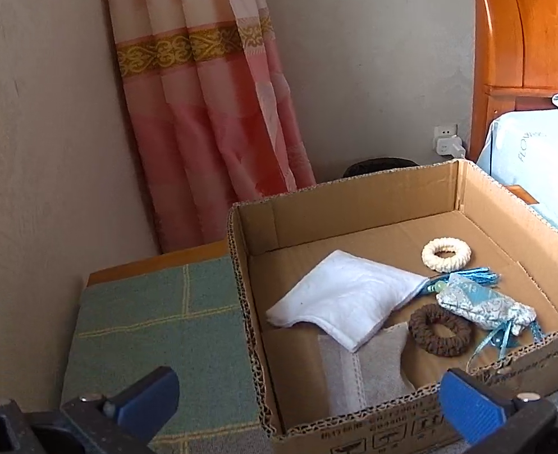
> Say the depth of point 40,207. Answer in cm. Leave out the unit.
37.8
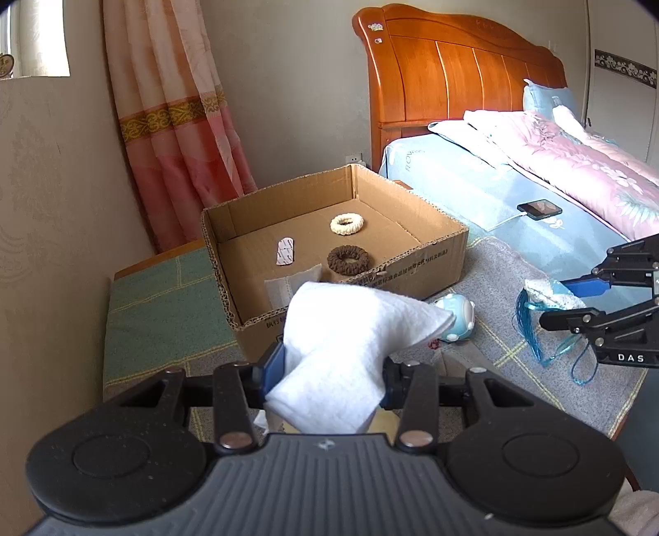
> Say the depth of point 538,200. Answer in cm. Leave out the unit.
71.8
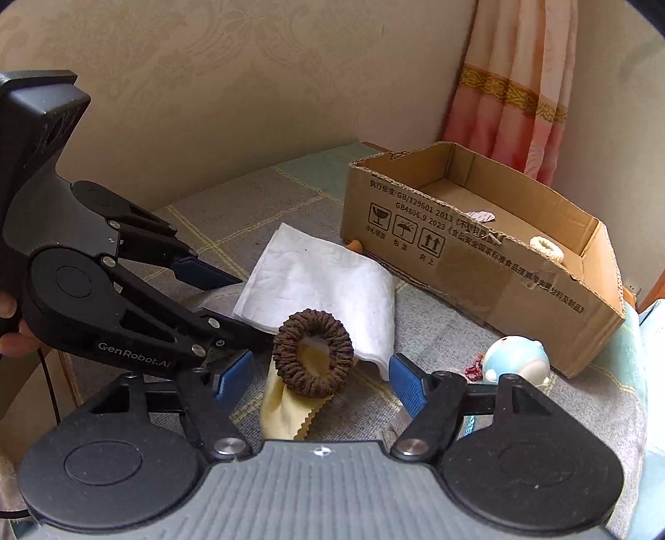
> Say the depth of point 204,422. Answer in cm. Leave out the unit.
6.4
